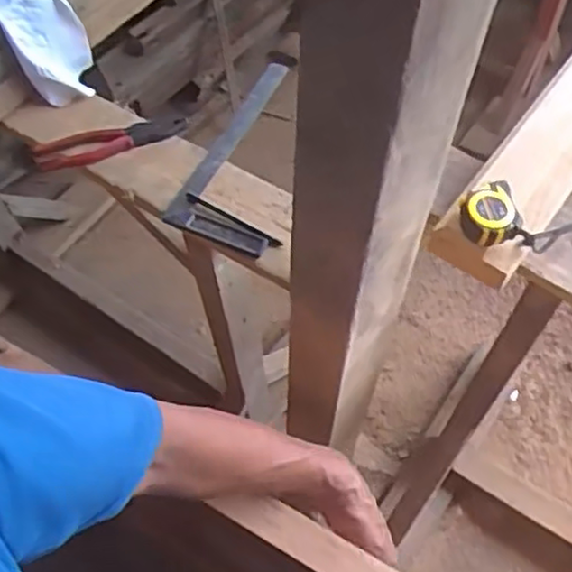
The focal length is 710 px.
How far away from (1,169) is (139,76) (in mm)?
395

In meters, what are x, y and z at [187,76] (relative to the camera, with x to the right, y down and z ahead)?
(-0.249, -0.529, 1.795)

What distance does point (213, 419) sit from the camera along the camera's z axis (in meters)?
0.56

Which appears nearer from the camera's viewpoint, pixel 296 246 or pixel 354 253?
pixel 354 253

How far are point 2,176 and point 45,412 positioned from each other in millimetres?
1396

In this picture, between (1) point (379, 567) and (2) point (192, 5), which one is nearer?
(1) point (379, 567)

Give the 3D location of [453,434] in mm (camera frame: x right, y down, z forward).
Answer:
(292, 259, 1235)

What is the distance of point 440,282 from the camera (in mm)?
1747

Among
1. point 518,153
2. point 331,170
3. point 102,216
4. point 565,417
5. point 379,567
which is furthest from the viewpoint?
point 102,216

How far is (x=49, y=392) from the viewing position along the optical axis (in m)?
0.43

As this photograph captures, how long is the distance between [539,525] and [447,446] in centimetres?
27.9

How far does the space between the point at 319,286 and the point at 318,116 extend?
198 millimetres

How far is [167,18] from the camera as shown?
169.4 cm

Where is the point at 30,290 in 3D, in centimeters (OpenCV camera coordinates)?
(-57.4, 1.1, 159.4)

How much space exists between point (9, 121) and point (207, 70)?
102.7cm

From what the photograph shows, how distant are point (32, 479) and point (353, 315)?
0.36 m

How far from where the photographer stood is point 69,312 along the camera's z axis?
1570mm

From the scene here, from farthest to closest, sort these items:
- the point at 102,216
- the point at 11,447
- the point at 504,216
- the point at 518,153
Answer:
the point at 102,216 → the point at 518,153 → the point at 504,216 → the point at 11,447

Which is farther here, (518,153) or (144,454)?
(518,153)

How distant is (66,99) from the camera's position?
0.89 metres

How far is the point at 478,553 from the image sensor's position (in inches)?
54.50

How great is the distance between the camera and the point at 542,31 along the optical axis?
1786mm

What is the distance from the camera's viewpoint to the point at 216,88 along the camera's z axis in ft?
6.19
